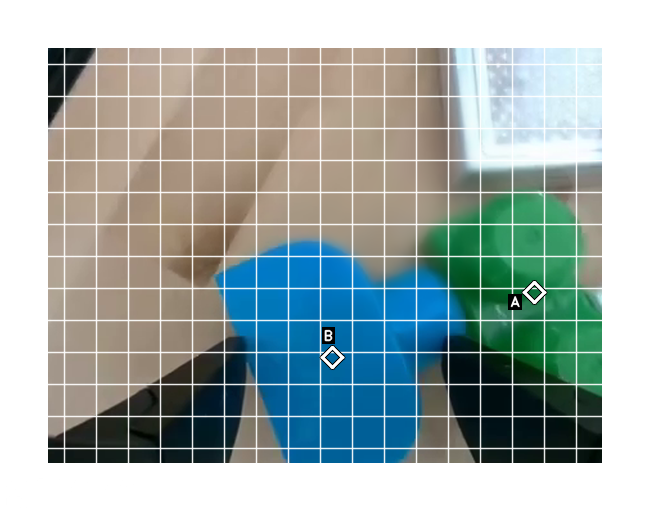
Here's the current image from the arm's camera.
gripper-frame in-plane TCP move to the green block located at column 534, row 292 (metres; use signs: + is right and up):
(+0.046, +0.018)
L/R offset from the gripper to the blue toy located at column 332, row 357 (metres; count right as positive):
-0.003
